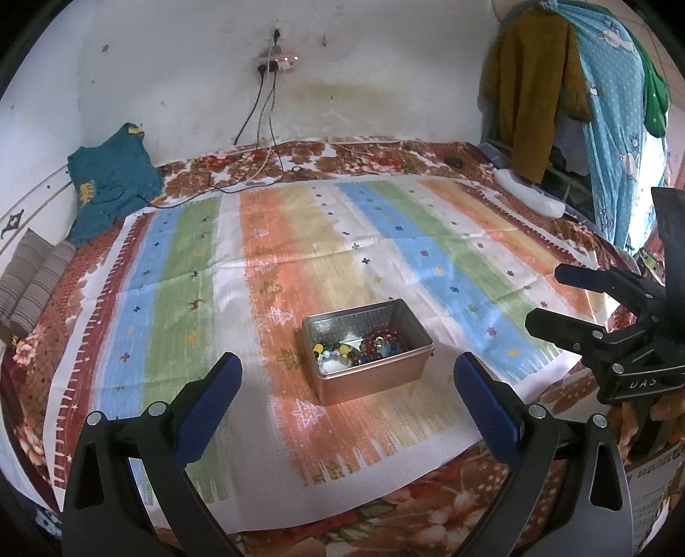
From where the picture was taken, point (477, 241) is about 644 millimeters away.
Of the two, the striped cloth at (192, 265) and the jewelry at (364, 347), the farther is the striped cloth.
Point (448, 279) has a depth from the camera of 512 millimeters.
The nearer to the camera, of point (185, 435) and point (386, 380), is point (185, 435).
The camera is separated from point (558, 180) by 886 millimeters.
